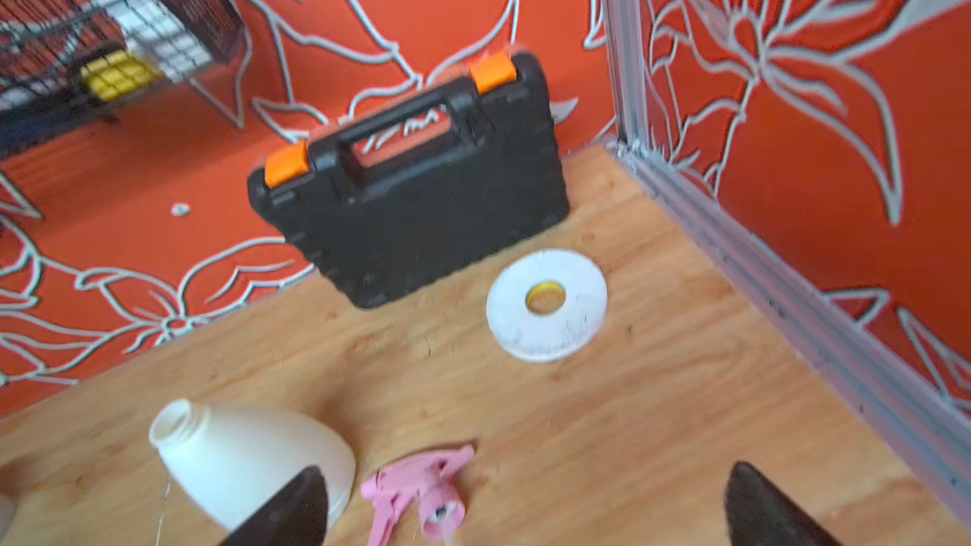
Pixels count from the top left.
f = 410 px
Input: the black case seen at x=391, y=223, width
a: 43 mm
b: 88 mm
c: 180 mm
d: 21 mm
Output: c: 180 mm
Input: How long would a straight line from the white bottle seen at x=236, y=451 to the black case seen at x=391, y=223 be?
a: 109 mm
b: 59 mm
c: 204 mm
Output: c: 204 mm
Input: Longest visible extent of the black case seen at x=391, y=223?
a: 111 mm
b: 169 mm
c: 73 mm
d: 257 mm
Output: d: 257 mm
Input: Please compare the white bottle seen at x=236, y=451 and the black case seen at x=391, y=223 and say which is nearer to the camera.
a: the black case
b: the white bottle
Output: b: the white bottle
